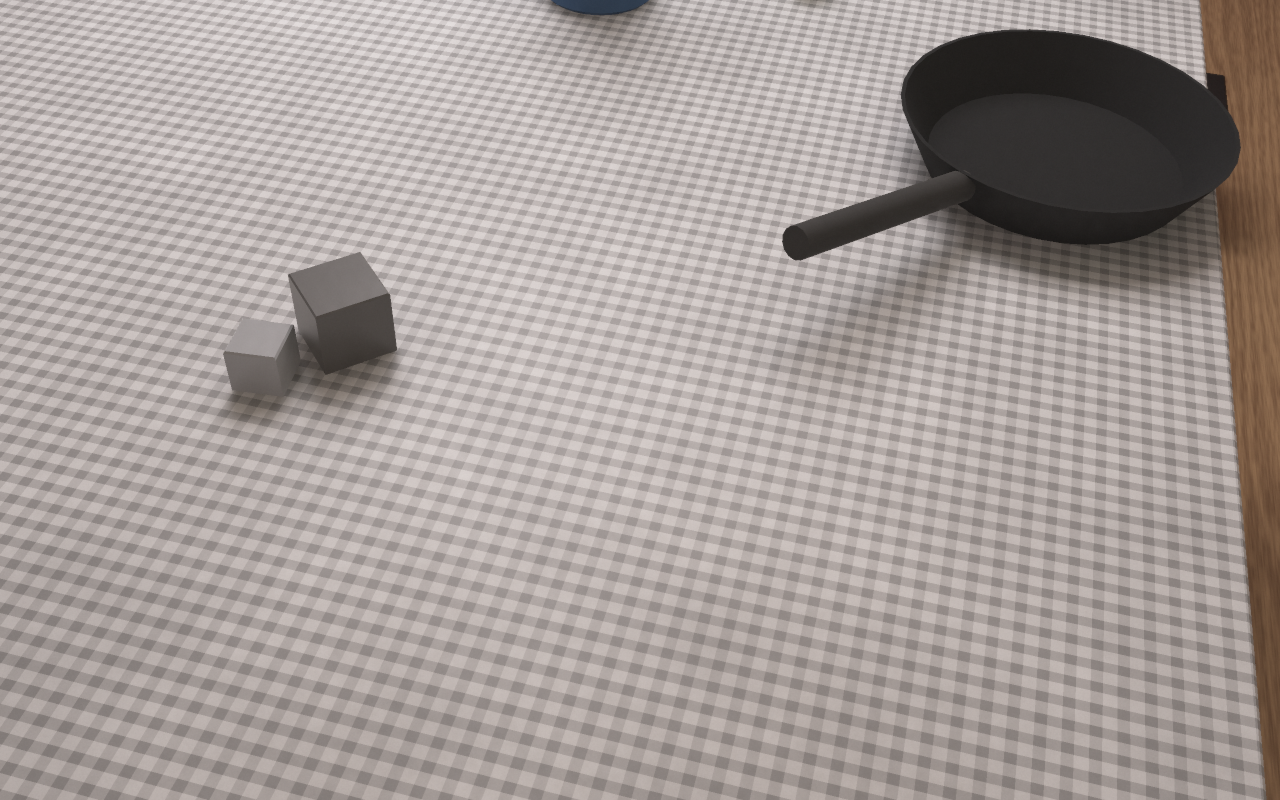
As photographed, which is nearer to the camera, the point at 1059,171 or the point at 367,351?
the point at 367,351

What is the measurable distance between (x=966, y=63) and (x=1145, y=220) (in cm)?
21.8

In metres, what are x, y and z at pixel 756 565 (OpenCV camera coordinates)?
(0.062, 0.089, 0.719)

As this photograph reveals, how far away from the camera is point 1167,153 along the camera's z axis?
100.9 centimetres

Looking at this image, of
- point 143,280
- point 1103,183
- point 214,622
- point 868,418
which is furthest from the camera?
point 1103,183

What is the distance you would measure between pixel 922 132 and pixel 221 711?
64.6 cm

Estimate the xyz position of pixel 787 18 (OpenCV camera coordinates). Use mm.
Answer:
(126, -325, 1145)

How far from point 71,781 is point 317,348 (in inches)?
11.33

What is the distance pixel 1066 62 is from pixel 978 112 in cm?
8.5

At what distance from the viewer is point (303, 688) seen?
0.655 m

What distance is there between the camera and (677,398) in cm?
80.9

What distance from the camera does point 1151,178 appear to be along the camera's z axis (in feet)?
3.231

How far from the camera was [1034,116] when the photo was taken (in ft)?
3.411

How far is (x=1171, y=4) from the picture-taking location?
3.890 ft

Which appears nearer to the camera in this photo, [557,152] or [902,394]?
[902,394]

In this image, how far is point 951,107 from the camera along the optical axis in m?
1.042

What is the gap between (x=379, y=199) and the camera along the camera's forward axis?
3.090ft
